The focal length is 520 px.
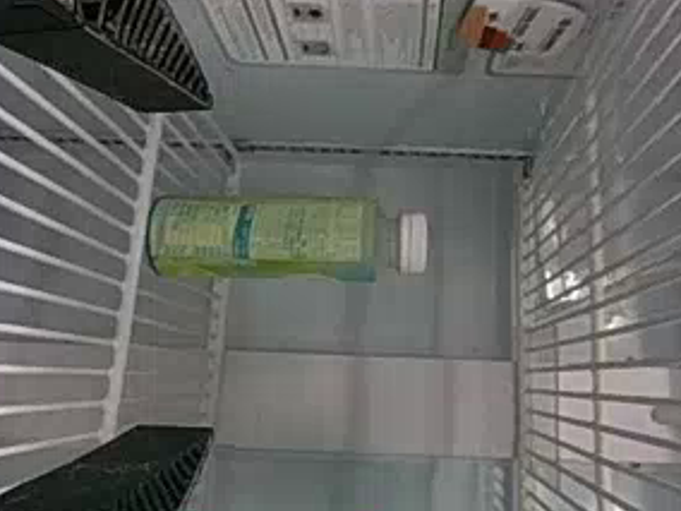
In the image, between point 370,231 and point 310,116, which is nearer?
point 370,231

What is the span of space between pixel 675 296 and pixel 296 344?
1.172 feet

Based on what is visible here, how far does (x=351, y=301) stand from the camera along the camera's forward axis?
1.629ft

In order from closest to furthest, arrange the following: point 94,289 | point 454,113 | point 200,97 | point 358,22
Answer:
point 200,97 < point 358,22 < point 454,113 < point 94,289

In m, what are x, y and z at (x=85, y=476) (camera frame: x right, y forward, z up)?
(-0.064, 0.139, -0.056)

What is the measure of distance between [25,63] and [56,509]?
1.292 ft

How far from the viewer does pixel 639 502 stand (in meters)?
0.424

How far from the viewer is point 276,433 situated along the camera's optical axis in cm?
46.4

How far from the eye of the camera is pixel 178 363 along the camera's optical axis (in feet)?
1.451

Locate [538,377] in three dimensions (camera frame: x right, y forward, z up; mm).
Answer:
(161, 405, -100)

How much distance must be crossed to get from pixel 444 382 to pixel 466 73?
10.25 inches

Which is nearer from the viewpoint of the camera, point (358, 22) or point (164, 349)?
point (358, 22)

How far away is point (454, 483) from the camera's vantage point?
17.68 inches

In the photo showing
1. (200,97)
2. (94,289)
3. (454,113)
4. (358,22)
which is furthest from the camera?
(94,289)

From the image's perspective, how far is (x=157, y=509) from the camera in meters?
0.139

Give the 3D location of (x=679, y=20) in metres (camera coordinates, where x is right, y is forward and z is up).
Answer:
(0.152, 0.217, 0.106)

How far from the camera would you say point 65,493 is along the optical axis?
12.7cm

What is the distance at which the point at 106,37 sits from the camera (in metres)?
0.138

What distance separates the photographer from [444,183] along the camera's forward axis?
1.663ft

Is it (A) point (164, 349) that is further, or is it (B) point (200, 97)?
(A) point (164, 349)

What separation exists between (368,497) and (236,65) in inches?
14.57

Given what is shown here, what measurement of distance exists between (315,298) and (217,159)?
6.07 inches

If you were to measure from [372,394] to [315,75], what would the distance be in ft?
0.884
